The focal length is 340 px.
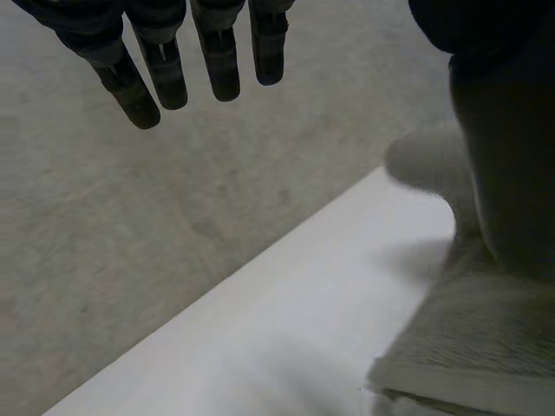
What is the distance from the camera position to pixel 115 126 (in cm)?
57.4

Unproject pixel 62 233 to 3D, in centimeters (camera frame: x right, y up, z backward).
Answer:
(-34.2, -3.6, -53.5)

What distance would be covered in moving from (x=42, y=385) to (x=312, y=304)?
1.440 ft

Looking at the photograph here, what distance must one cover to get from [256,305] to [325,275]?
11.0cm

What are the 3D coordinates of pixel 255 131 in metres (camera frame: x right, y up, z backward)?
(-0.047, 0.163, -0.696)

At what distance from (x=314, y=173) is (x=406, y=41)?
1.580ft

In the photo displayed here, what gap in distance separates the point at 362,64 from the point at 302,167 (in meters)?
0.322

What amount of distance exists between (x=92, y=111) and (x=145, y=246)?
0.792 ft

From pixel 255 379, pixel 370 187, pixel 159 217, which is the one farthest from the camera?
pixel 370 187

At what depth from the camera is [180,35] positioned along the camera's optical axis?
0.630 meters

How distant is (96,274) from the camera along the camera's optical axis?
0.556 m

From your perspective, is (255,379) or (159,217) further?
(159,217)

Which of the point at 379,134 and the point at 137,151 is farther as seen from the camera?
the point at 379,134

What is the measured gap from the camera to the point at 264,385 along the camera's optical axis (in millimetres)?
335

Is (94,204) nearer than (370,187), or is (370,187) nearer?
(94,204)

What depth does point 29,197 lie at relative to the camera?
1.694 feet

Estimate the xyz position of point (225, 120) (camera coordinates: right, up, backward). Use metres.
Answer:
(-0.104, 0.176, -0.666)

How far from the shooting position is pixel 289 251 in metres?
0.628

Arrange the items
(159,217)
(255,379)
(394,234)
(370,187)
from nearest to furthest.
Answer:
(255,379) → (394,234) → (159,217) → (370,187)

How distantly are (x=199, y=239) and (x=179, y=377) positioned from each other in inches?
10.49

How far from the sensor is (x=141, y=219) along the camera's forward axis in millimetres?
591

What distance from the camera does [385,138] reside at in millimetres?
863

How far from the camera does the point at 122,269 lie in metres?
0.574
